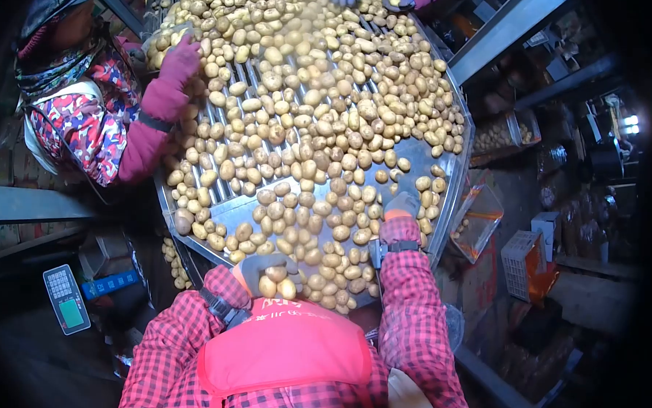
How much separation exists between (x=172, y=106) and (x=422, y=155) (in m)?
0.696

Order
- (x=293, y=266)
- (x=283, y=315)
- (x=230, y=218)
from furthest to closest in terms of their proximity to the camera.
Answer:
(x=230, y=218) > (x=293, y=266) > (x=283, y=315)

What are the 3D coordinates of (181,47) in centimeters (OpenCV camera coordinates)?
(-30.9, -34.5, 32.5)

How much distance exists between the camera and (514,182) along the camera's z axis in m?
1.365

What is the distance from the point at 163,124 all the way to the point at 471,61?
0.907 meters

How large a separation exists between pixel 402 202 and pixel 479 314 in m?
1.608

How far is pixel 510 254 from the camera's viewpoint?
129.2cm

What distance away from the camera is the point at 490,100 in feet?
4.770

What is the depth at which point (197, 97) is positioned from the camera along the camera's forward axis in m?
0.547

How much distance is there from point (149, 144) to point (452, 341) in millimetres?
1692

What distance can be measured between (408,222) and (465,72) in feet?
1.889

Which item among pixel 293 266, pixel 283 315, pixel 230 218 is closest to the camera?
pixel 283 315

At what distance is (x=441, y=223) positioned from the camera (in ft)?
2.030

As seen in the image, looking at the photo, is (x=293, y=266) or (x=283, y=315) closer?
(x=283, y=315)

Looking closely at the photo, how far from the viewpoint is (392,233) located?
48.9 centimetres

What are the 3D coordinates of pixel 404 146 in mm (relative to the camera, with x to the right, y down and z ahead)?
(239, -172, 638)

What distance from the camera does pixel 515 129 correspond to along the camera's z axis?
811 mm

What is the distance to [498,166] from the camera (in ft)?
4.492

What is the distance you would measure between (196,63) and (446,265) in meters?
1.663

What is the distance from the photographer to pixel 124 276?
67.8 cm

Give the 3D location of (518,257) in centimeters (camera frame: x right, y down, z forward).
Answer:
(148.5, 40.2, 121.0)

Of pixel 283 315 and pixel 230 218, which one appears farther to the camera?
pixel 230 218
